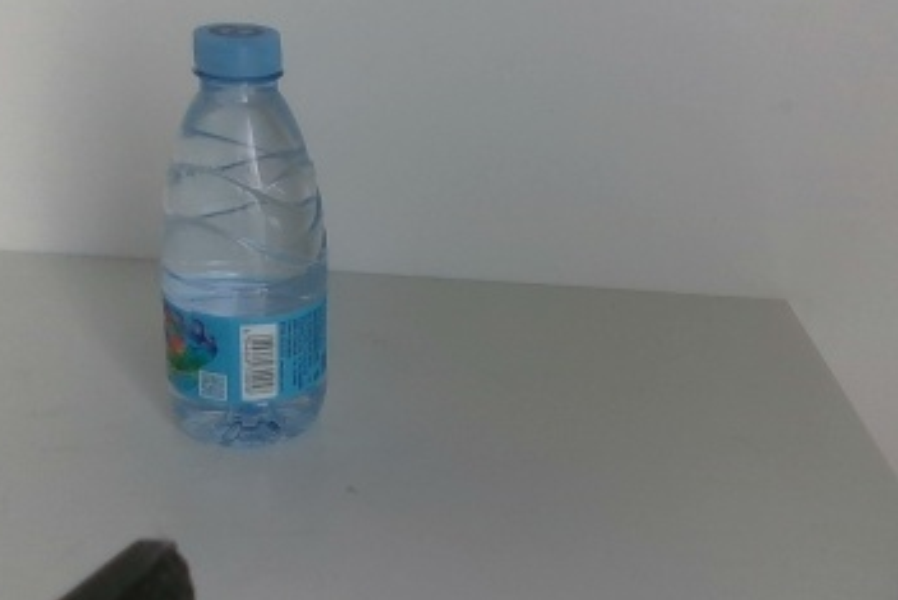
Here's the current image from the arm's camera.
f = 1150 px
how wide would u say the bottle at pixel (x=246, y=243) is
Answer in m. Maybe 0.063 m.
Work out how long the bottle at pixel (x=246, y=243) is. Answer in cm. Approximately 17.1 cm.
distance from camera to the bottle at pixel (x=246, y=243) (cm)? About 46.0 cm.
